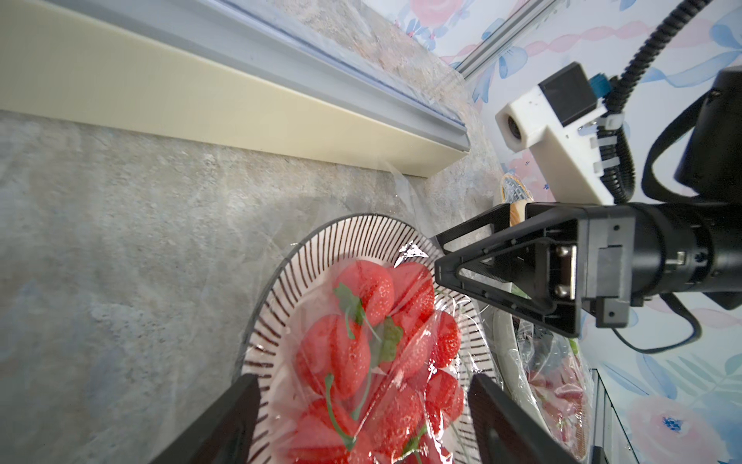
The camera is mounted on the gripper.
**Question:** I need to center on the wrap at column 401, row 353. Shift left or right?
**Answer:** right

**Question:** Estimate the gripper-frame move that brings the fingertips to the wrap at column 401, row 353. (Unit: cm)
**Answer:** right 2.1, down 3.5 and forward 4.2

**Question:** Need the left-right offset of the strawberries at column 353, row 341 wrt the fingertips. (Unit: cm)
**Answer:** left 0.6

